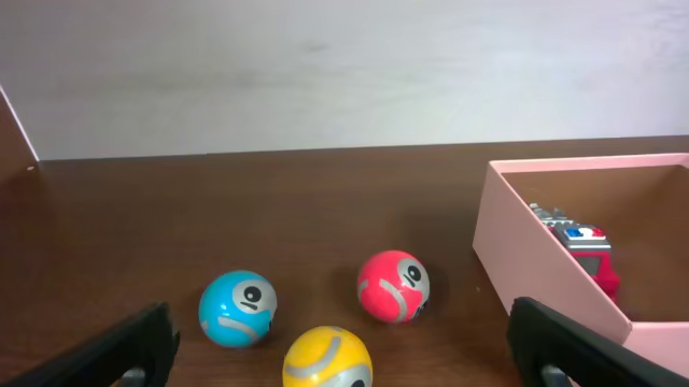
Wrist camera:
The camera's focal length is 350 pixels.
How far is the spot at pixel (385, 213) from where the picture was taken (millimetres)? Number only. 444
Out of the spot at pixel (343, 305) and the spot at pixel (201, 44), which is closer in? spot at pixel (343, 305)
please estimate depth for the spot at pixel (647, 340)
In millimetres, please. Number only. 173
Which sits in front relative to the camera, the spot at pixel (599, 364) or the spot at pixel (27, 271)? spot at pixel (599, 364)
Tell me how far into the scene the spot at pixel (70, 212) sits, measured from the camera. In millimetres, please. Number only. 475
